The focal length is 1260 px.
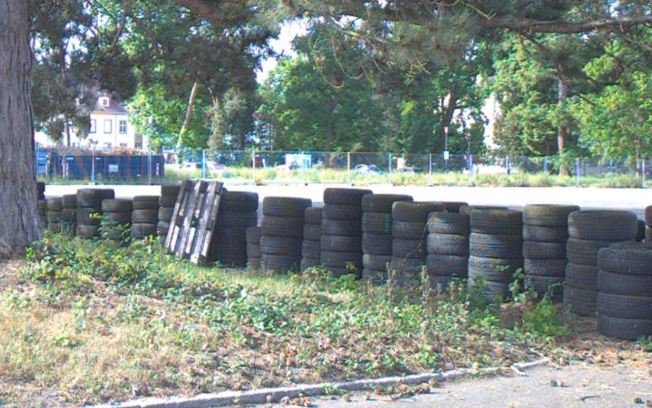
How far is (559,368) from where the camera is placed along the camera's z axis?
9813 millimetres

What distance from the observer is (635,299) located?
11.2 meters

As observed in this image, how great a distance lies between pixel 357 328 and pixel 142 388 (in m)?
2.36

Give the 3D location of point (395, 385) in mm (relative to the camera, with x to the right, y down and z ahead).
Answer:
(455, 1153, 8605)

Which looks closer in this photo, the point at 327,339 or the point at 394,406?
the point at 394,406

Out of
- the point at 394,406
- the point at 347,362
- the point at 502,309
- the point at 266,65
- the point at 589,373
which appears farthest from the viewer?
the point at 266,65

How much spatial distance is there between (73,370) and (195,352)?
99 centimetres

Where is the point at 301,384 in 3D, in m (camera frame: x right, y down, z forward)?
(-0.16, 1.12, 8.29)

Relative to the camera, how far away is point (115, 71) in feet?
59.0

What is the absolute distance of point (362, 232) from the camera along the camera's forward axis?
15.8 metres

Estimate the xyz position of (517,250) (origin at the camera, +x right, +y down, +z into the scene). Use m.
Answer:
(2.01, 0.47, 13.76)

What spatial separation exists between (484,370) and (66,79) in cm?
1021

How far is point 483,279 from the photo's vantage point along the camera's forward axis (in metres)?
12.2

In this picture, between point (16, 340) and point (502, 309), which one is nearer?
point (16, 340)

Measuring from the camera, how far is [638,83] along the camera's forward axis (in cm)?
1300

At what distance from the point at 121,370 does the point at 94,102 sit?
31.6 ft

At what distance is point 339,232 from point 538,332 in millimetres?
5128

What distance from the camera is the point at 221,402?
779cm

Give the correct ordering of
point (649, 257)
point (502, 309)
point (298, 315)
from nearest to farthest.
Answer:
1. point (298, 315)
2. point (649, 257)
3. point (502, 309)

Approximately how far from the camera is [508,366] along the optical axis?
9589mm

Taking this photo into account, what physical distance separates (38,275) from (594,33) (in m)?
6.08

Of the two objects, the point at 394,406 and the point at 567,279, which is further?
the point at 567,279

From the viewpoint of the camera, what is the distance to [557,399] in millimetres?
8344
